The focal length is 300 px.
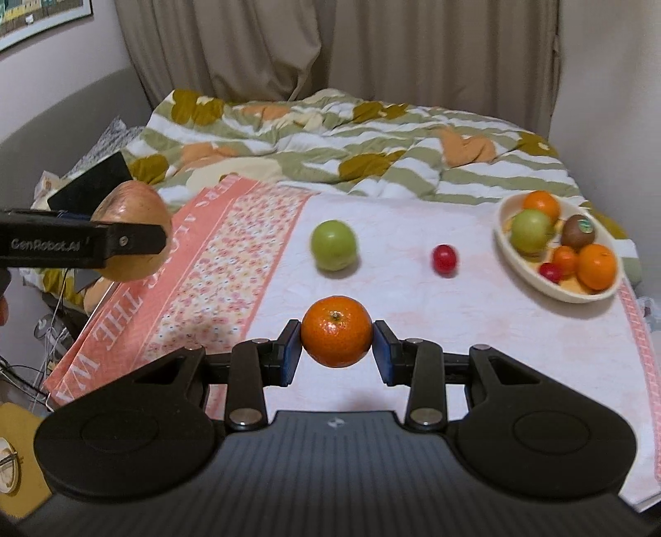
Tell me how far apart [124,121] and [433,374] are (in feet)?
5.721

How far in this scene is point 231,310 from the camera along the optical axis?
0.314 m

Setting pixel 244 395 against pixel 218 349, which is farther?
pixel 218 349

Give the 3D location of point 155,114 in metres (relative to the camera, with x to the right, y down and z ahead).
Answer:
(-0.722, -0.562, 0.997)

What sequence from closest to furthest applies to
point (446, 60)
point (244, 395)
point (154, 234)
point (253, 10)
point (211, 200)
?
point (244, 395), point (154, 234), point (211, 200), point (253, 10), point (446, 60)

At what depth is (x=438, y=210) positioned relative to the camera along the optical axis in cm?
41.3

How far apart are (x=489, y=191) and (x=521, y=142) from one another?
1.300ft

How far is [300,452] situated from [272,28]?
1.467m

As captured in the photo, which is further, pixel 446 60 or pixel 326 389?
pixel 446 60

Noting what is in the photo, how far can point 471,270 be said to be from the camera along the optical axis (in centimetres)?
33.2

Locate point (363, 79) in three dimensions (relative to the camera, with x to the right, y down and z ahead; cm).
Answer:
(13.8, -84.4, 132.3)

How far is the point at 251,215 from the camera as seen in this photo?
43.0cm

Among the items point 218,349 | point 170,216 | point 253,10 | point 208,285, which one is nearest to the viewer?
point 170,216

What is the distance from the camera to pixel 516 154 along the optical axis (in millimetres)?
893

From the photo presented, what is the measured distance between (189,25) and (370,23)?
2.890 feet

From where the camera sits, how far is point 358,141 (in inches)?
38.26

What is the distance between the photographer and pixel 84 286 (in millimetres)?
619

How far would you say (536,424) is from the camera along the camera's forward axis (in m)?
0.046

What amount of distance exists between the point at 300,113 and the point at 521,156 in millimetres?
847

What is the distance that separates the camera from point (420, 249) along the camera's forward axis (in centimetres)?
36.0

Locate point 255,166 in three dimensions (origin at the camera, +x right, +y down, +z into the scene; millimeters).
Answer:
(-226, -249, 836)

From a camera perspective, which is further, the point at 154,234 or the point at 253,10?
the point at 253,10

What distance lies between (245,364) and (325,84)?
1.520 meters
